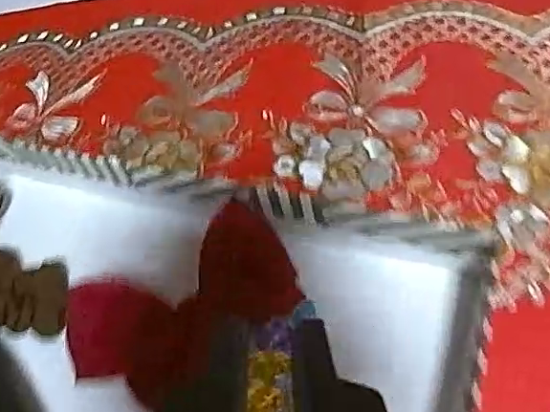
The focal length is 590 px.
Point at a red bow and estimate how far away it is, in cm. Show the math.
Pixel: (123, 331)
Endpoints: (75, 368), (287, 253)
Apparent size = sqrt((287 - 75)^2 + (368 - 253)^2) = 241 px
Actual size ≈ 10.9 cm
Distance from the camera = focal length * actual size / apparent size = 590 * 10.9 / 241 = 26.7 cm
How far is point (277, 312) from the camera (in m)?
0.254
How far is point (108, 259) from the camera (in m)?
0.302
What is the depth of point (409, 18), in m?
0.361
